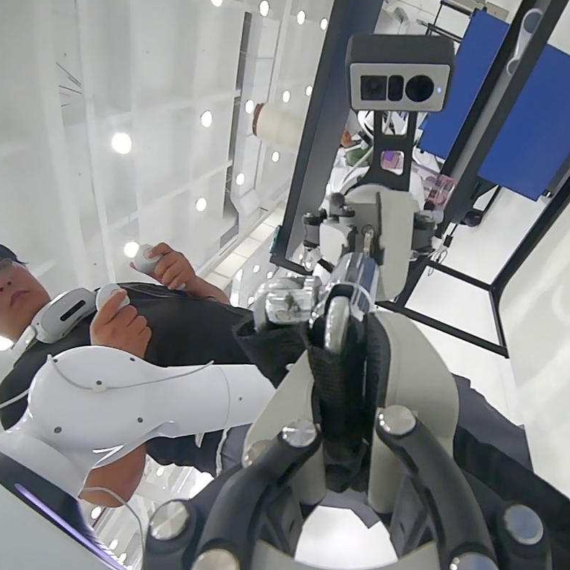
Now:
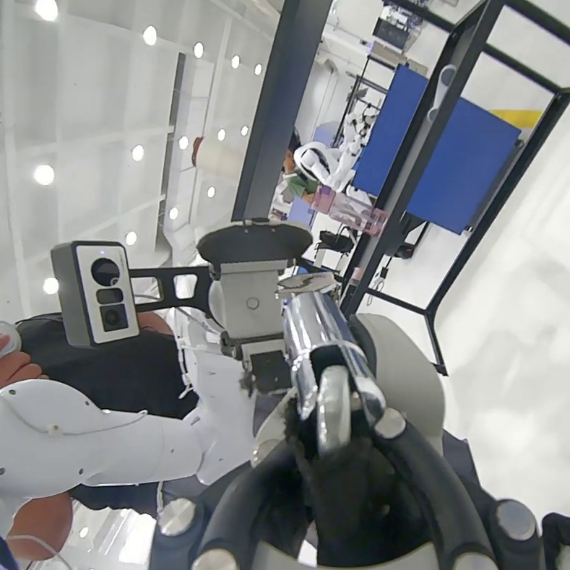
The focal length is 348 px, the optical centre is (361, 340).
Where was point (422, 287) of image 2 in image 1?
[489, 260]
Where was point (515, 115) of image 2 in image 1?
out of view
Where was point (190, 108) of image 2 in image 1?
[256, 69]
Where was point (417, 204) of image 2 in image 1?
[490, 167]
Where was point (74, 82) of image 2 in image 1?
[147, 49]
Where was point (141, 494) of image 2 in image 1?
[203, 448]
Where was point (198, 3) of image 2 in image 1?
out of view
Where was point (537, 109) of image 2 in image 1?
out of view
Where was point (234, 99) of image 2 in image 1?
[299, 57]
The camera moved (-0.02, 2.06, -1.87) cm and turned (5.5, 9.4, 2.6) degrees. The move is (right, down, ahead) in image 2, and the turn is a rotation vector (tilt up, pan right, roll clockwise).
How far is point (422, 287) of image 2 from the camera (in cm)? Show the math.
Match in image 1: (489, 260)
Lens distortion: small
With the camera's turn undone = (489, 260) rotated by (-5.5, -9.4, -2.6) degrees = (423, 293)
Parallax in y = 293 − 287 = 6 px, too small to triangulate
Depth ≈ 216.1 cm
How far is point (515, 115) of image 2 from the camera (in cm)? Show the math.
Match in image 1: out of view, so can't triangulate
Depth ≈ 150.0 cm
